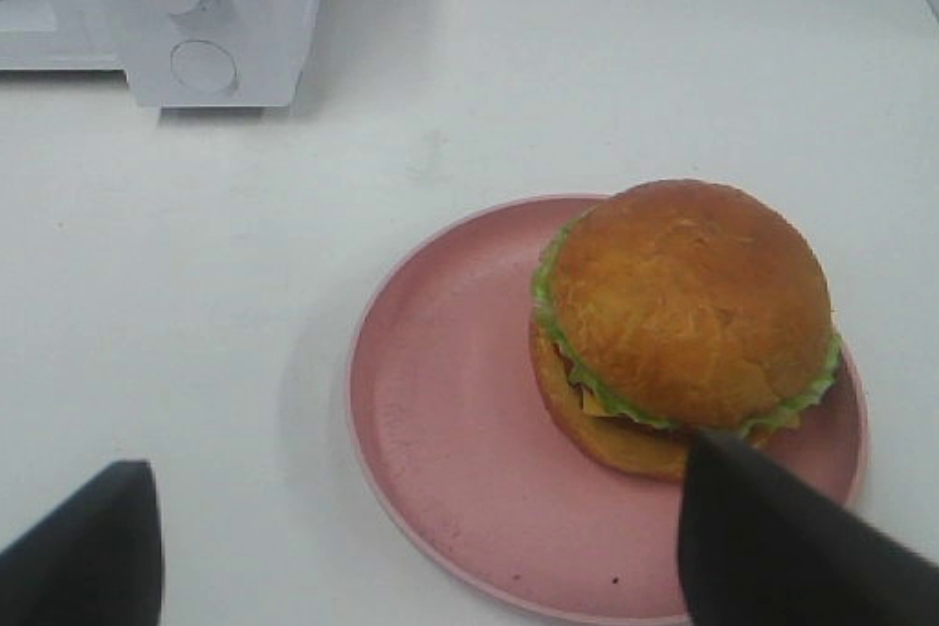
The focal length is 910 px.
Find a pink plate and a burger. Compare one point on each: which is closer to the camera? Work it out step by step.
Pink plate: pixel (442, 419), depth ≈ 40.8 cm
Burger: pixel (681, 327), depth ≈ 32.4 cm
Comparison: 32.4 < 40.8
Closer to the camera: burger
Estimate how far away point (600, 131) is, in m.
0.529
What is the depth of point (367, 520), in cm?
38.3
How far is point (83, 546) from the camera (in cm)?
9.5
